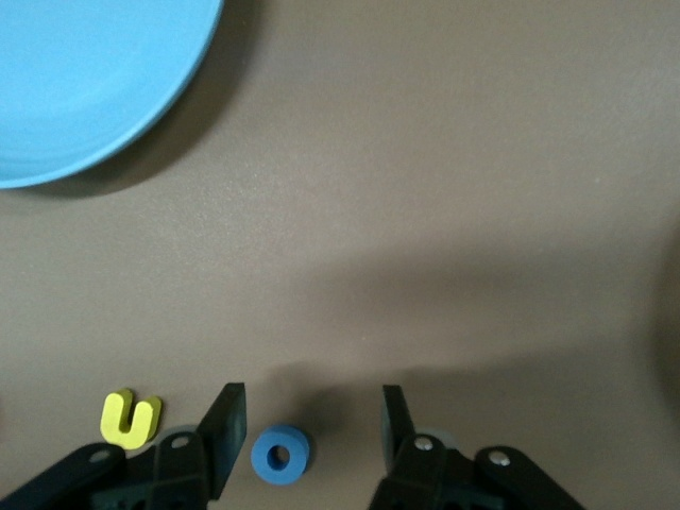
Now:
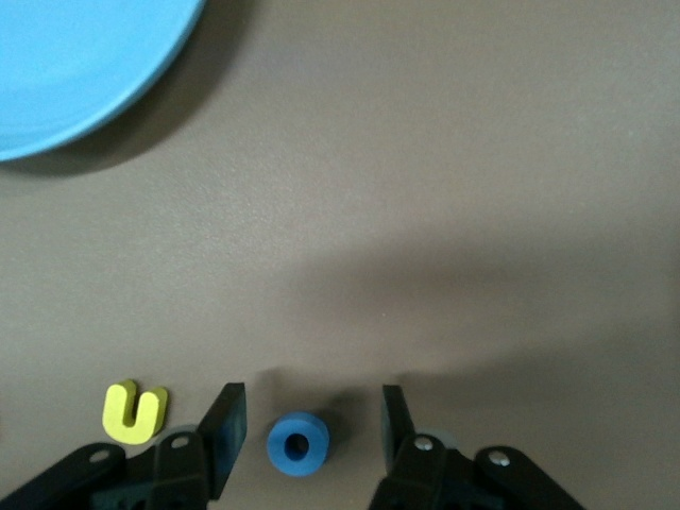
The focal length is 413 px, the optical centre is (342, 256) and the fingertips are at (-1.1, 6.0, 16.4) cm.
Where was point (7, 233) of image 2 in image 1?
[19, 248]
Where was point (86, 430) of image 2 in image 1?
[85, 434]
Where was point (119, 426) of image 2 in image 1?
[115, 432]
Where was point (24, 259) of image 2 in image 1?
[33, 273]
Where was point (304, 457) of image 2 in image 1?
[285, 467]
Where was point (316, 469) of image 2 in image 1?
[296, 478]
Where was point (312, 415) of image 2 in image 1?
[293, 428]
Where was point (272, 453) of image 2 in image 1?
[256, 462]
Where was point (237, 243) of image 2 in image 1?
[231, 267]
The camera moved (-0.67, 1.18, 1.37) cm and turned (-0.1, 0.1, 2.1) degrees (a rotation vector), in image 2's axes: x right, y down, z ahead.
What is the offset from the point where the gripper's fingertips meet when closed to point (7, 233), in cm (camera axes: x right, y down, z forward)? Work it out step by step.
Match in image 1: (19, 248)
Lens distortion: small
With the camera's turn undone = (19, 248) rotated by (0.1, -0.1, -2.1) degrees = (18, 259)
Disparity in y = 259 - 233 = 26 px
Pixels from centre = 259 - 256 = 3 px
Depth = (focal length · move down - pixels from centre · move ahead) / disparity = (413 · 1.18 - 3 · 1.37) / 26 = (487.34 - 4.11) / 26 = 483.23 / 26 = 18.6 cm
Right of the camera ≈ -15.3 cm
Down from the camera ≈ -1.1 cm
From the fingertips = (right, down, depth) - fingertips = (-15.3, -1.1, 18.6) - (-1.1, 6.0, 16.4) = (-14.2, -7.1, 2.2) cm
Between the fingers? no
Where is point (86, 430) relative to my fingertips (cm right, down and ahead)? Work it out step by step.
Match in image 1: (85, 434)
Lens distortion: small
With the camera's turn undone = (85, 434) rotated by (0.1, -0.1, -2.1) degrees = (91, 443)
Disparity in y = 443 - 430 = 13 px
Pixels from centre = 443 - 256 = 187 px
Depth = (focal length · move down - pixels from centre · move ahead) / disparity = (413 · 1.18 - 187 · 1.37) / 13 = (487.34 - 256.19) / 13 = 231.15 / 13 = 17.8 cm
Right of the camera ≈ -11.2 cm
Down from the camera ≈ 7.6 cm
From the fingertips = (right, down, depth) - fingertips = (-11.2, 7.6, 17.8) - (-1.1, 6.0, 16.4) = (-10.1, 1.6, 1.4) cm
Between the fingers? no
